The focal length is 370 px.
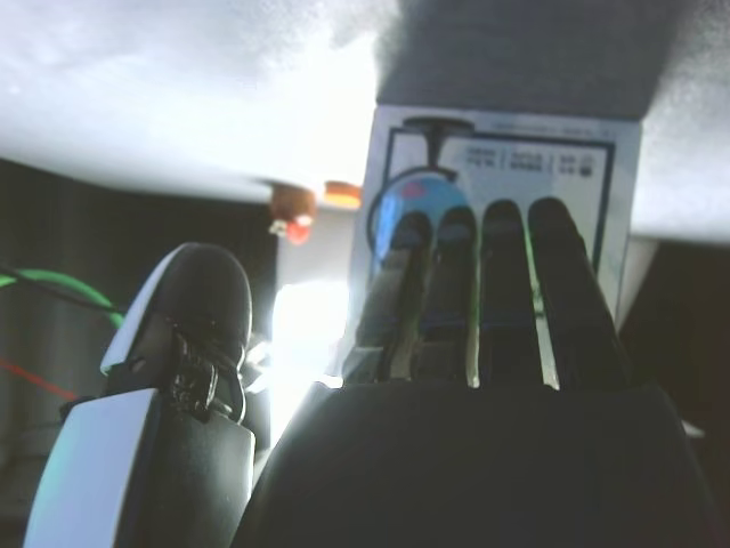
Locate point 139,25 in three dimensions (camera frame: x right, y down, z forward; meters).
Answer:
(-0.122, -0.127, 0.178)

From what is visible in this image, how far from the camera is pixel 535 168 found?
0.699 feet

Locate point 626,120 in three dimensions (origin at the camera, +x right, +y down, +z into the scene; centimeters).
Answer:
(13.9, -9.5, 21.2)

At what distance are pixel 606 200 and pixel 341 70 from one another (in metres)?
0.16

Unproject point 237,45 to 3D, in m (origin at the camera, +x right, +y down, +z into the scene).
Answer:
(-0.076, -0.122, 0.187)

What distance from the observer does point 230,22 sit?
169mm

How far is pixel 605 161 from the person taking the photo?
0.688ft

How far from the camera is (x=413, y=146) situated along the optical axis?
0.23 metres

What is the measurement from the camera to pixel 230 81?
0.23 meters

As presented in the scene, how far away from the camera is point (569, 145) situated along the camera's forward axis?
0.21m

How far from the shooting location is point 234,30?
6.88 inches

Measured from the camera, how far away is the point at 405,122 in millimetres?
228

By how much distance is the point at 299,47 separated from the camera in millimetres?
183

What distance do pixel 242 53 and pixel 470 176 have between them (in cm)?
14.0

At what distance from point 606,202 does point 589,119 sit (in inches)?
2.02
